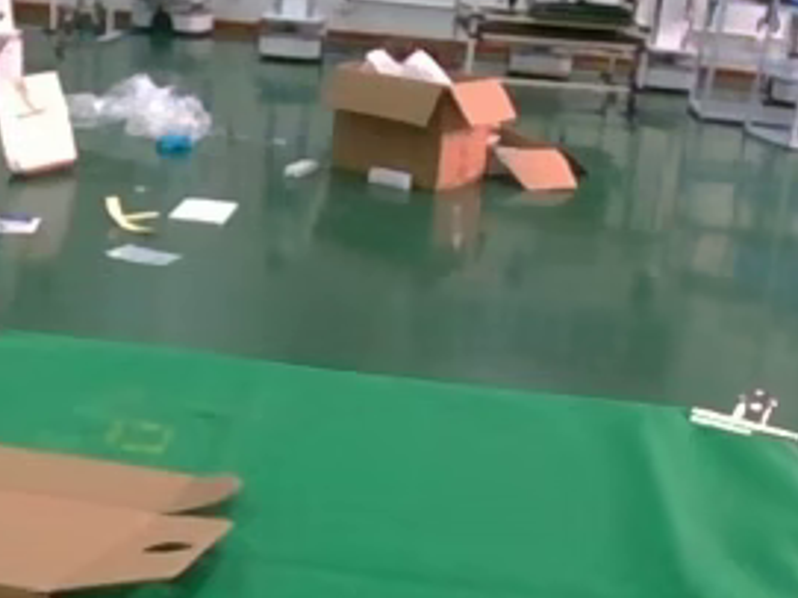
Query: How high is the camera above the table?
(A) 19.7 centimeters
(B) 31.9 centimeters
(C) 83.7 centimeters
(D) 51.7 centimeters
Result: B
